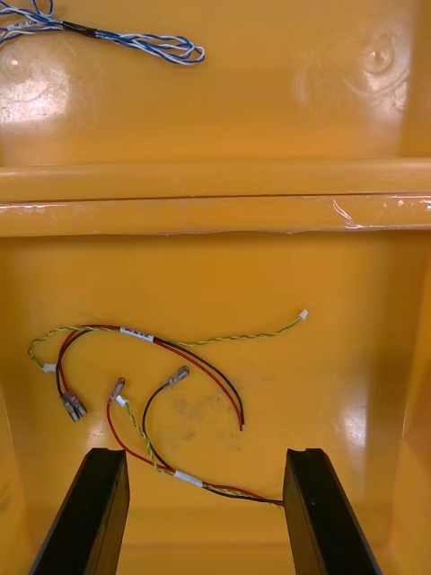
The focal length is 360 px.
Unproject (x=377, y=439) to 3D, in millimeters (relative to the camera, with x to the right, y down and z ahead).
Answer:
(129, 116, 266)

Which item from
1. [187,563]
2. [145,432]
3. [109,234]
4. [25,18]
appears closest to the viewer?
[109,234]

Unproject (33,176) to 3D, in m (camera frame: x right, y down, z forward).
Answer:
(-0.078, -0.049, 0.157)

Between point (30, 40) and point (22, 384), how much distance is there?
0.220 meters

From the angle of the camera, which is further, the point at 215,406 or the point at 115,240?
the point at 215,406

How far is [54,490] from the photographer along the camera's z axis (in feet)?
0.924

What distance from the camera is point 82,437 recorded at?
268 mm

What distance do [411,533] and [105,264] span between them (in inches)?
11.55

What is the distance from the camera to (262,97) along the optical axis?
205mm

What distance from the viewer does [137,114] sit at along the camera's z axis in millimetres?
207

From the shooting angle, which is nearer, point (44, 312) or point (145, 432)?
point (44, 312)

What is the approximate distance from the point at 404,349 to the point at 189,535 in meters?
0.228

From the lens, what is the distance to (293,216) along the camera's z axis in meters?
0.160

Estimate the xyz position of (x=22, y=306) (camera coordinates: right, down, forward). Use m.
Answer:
(-0.126, 0.013, 0.240)

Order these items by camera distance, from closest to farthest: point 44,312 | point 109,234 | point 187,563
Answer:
1. point 109,234
2. point 44,312
3. point 187,563

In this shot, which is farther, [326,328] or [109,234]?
[326,328]

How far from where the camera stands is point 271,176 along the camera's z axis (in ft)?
0.511

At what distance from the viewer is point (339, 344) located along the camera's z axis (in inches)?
9.68

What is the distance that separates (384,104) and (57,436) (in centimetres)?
31.7

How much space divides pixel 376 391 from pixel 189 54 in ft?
0.827

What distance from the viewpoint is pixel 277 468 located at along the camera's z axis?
0.274 m

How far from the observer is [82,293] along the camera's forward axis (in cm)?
23.7

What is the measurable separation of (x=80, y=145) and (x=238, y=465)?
0.252 m
